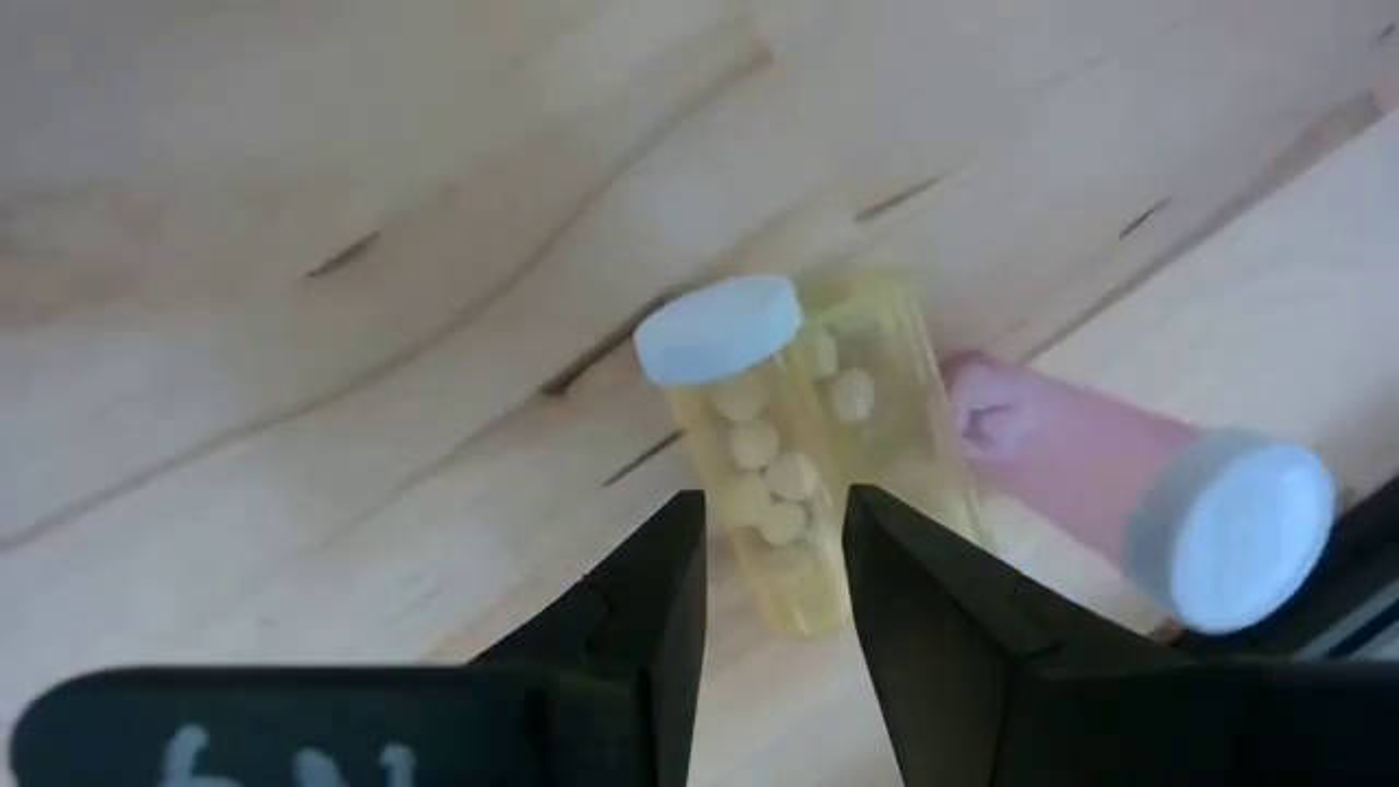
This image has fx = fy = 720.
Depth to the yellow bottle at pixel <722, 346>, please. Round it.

4 inches

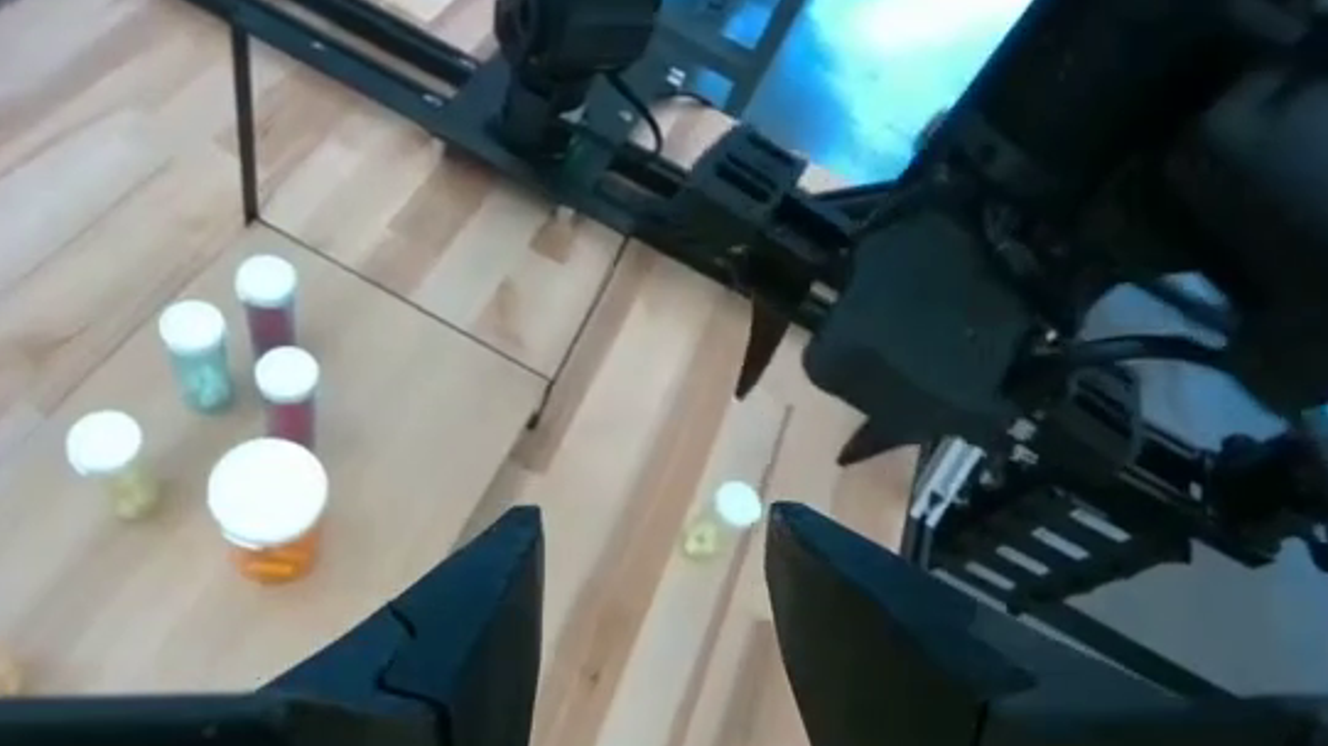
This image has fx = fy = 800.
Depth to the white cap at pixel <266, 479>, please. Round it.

13 inches

